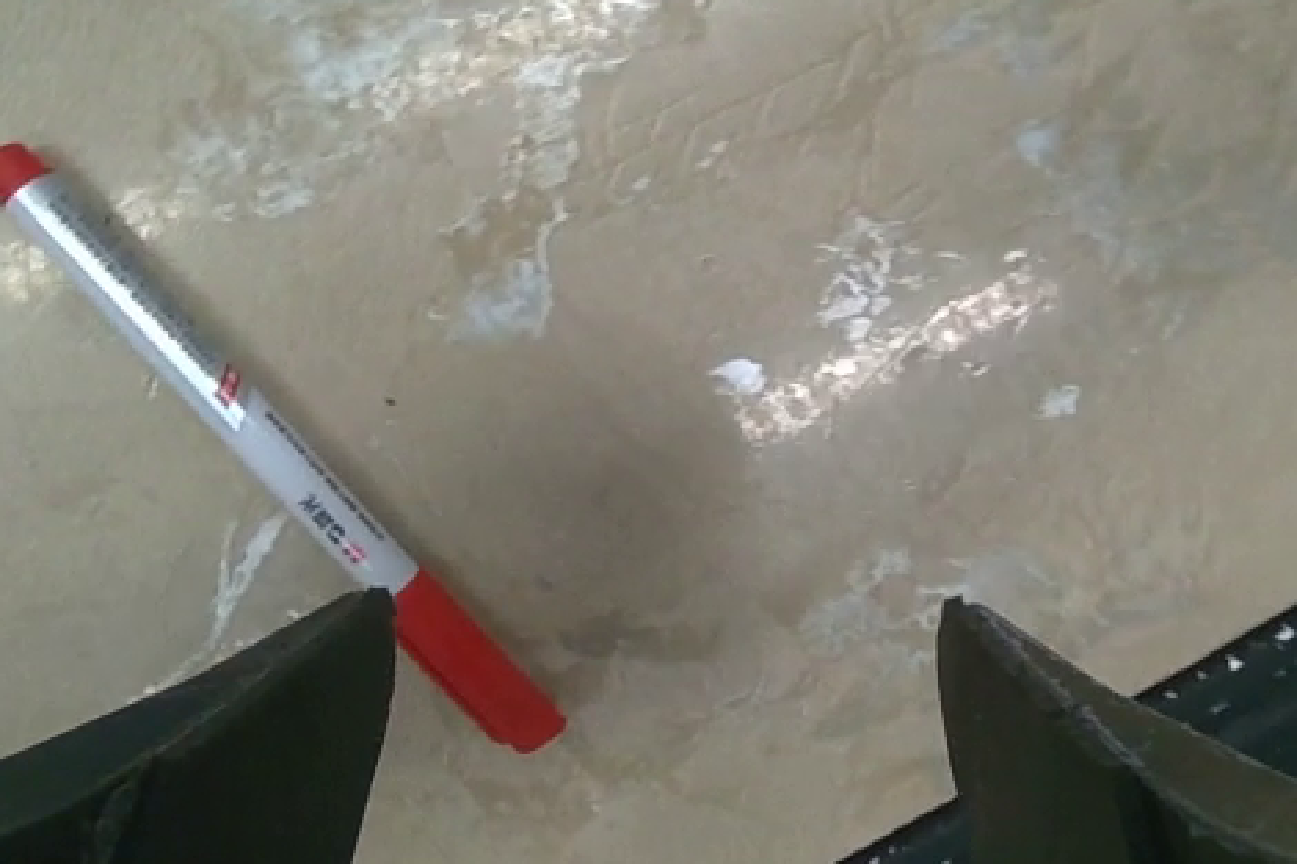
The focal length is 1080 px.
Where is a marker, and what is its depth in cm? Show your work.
Pixel: (238, 440)
Opposite edges: (1, 147), (543, 744)
Size in the image = √((543 − 1)² + (744 − 147)²) = 806 px
True size ≈ 14.4 cm
Depth = focal length × true size / size in the image = 1080 × 14.4 / 806 = 19.3 cm
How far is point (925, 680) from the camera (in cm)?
23.4
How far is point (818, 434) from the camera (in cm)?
22.0
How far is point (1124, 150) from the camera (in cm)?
22.2
